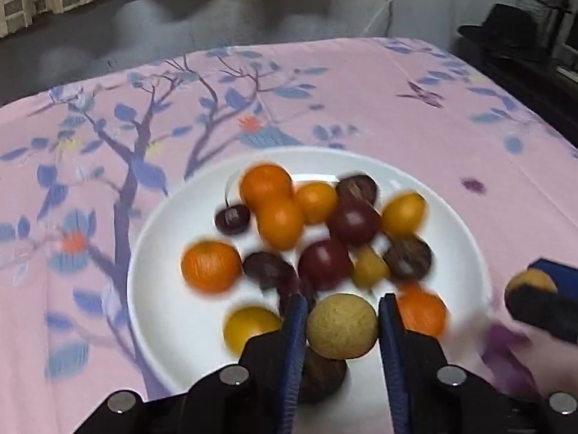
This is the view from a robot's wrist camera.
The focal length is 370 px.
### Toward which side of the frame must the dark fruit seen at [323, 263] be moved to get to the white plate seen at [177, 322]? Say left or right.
left

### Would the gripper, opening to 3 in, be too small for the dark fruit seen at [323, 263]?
No.

